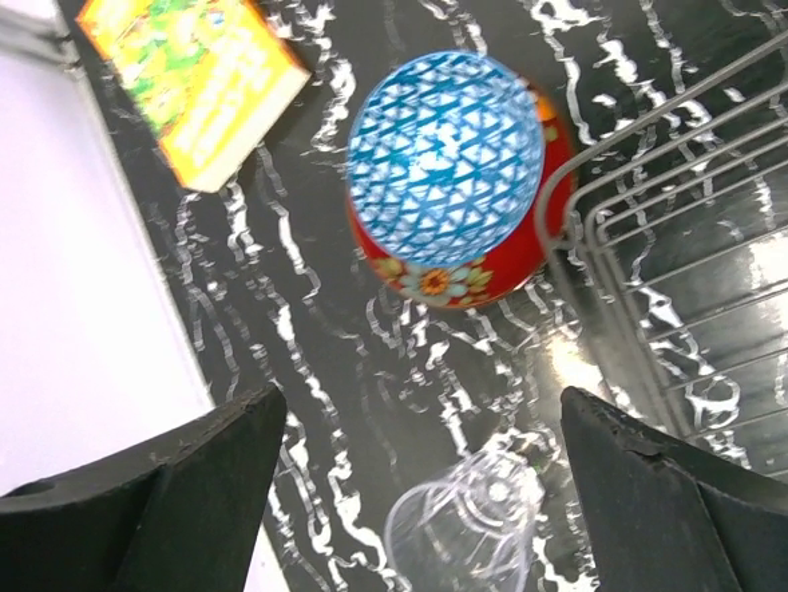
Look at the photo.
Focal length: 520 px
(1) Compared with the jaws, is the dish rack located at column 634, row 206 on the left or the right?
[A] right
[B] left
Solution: [A] right
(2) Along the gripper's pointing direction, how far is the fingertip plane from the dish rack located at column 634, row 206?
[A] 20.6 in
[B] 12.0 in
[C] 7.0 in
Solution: [C] 7.0 in
